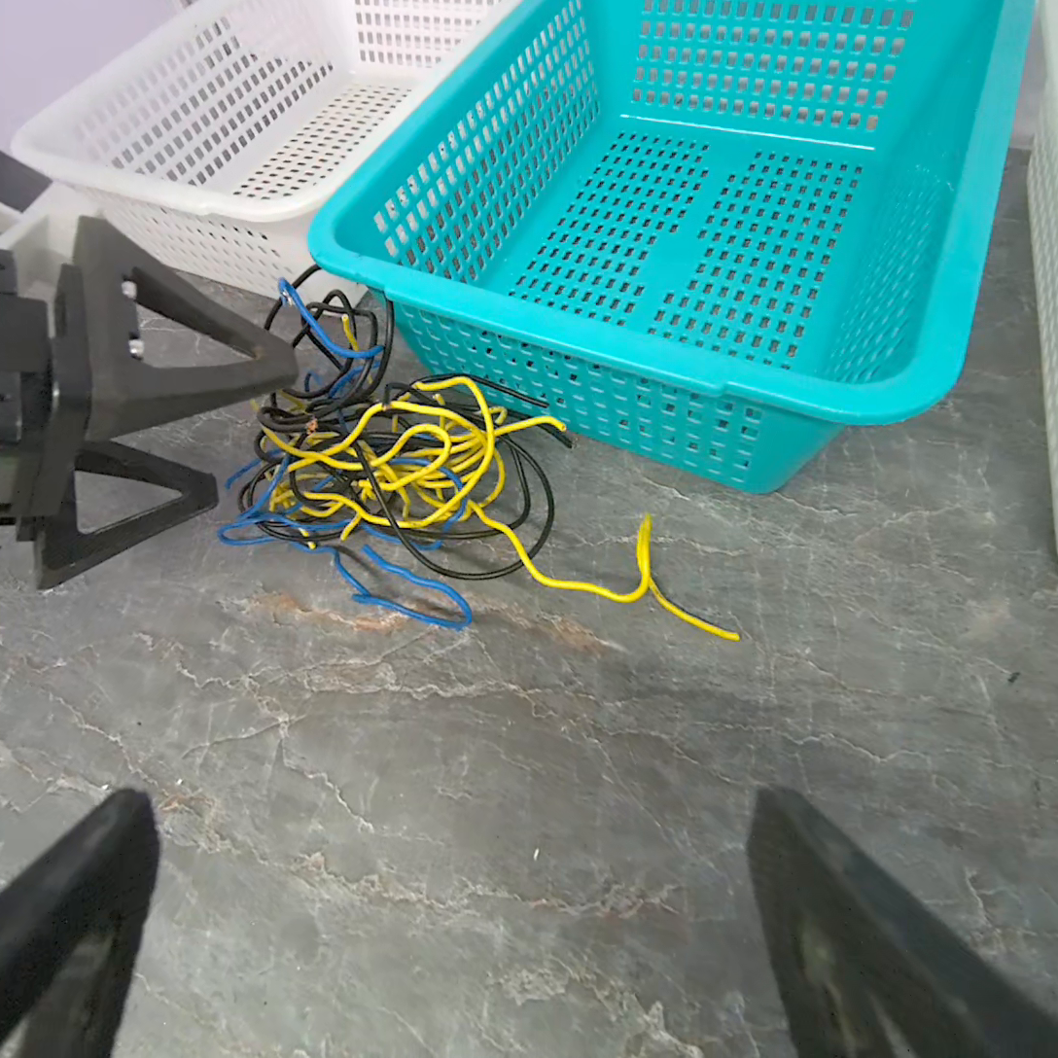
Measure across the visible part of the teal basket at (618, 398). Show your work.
Physical size ~ 26.2 cm
Edge pixels: (399, 125), (990, 240)
Apparent size = sqrt((990 - 399)**2 + (240 - 125)**2) = 602 px
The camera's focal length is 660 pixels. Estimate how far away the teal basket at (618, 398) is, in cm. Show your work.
Depth = focal length * physical size / apparent size = 660 * 26.2 / 602 = 28.7 cm
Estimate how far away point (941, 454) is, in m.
0.30
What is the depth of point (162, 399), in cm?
19.7
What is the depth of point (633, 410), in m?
0.29
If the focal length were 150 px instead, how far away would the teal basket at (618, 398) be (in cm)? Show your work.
Depth = focal length * physical size / apparent size = 150 * 26.2 / 602 = 6.5 cm
